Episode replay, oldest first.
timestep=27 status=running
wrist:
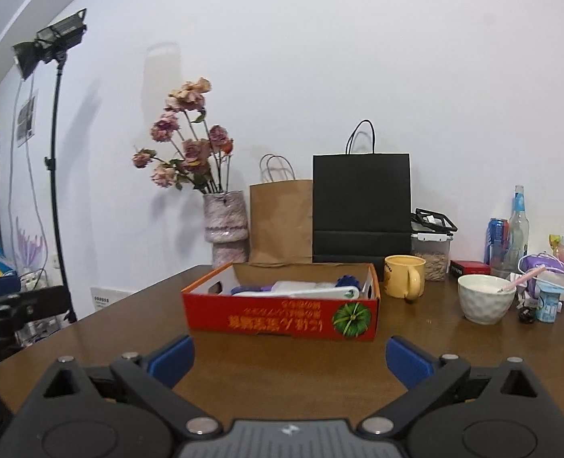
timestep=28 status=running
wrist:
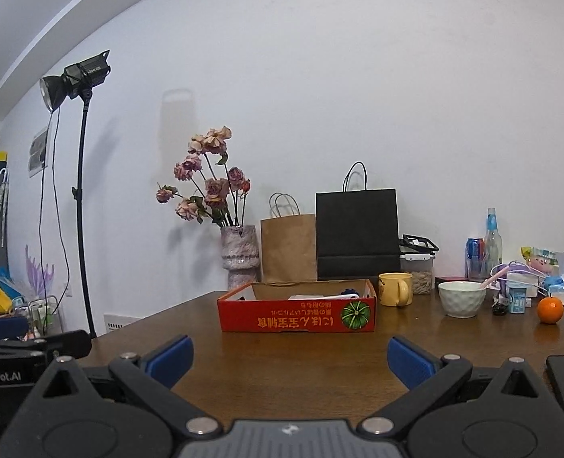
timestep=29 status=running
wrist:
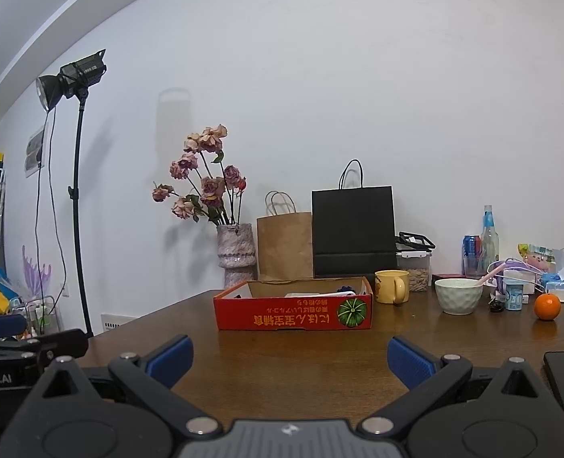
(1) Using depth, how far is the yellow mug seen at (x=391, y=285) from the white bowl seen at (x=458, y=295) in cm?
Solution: roughly 19.9 cm
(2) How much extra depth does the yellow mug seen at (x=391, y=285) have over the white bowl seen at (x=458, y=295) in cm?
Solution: roughly 17.4 cm
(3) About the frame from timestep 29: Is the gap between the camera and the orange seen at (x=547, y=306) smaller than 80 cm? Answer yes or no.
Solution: yes
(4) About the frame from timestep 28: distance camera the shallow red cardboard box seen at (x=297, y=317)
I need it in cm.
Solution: roughly 57.9 cm
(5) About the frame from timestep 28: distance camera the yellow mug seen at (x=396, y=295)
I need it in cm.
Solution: roughly 72.1 cm
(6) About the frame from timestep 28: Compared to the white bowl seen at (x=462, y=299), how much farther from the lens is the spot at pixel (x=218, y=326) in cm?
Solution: roughly 11.0 cm
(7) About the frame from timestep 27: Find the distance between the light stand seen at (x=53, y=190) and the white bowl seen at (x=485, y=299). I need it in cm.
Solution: roughly 127.4 cm
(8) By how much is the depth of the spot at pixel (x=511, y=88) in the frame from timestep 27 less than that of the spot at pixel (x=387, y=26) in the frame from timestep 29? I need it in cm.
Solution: 31.9 cm
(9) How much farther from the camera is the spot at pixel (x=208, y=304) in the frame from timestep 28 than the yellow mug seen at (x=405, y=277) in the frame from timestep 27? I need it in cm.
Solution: 28.6 cm
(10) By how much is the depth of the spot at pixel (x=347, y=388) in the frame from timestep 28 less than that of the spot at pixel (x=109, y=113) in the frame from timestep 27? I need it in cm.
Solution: 80.5 cm
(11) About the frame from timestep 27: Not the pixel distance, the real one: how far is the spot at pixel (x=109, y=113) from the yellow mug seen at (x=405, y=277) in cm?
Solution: roughly 135.9 cm
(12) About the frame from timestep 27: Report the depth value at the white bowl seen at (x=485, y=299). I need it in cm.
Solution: roughly 41.1 cm
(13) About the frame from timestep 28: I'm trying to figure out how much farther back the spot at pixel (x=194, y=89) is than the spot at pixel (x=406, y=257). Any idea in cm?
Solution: roughly 37.4 cm
